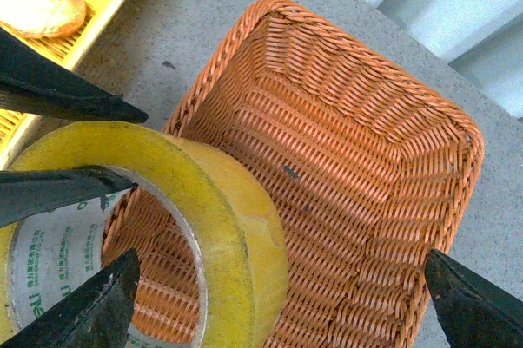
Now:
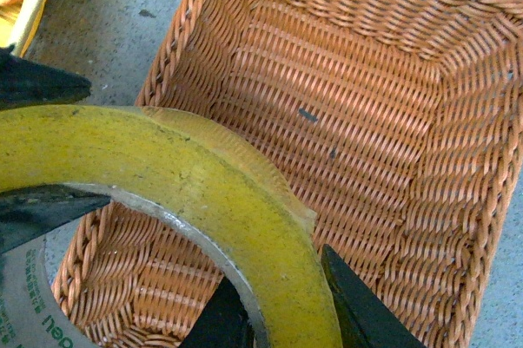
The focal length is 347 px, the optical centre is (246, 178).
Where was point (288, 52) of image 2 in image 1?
[282, 118]
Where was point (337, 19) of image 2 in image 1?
[325, 98]
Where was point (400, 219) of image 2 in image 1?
[355, 272]
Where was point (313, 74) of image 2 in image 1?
[299, 139]
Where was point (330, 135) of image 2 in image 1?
[306, 191]
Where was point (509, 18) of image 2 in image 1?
[454, 124]
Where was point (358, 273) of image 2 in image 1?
[314, 314]
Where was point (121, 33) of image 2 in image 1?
[144, 76]
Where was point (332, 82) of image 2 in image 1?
[314, 147]
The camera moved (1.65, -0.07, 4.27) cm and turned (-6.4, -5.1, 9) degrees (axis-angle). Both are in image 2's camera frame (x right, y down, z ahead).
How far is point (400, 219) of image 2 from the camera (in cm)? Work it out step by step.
Match in image 1: (355, 272)
Lens distortion: small
With the camera's turn undone = (355, 272) rotated by (6.4, 5.1, -9) degrees = (398, 213)
Disparity in y = 213 − 219 = -6 px, too small to triangulate
Estimated depth ≈ 26.4 cm
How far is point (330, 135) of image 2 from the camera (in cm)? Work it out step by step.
Match in image 1: (306, 191)
Lens distortion: small
With the camera's turn undone = (306, 191) rotated by (6.4, 5.1, -9) degrees = (337, 140)
Disparity in x = 337 − 330 = 7 px, too small to triangulate
Estimated depth ≈ 26.8 cm
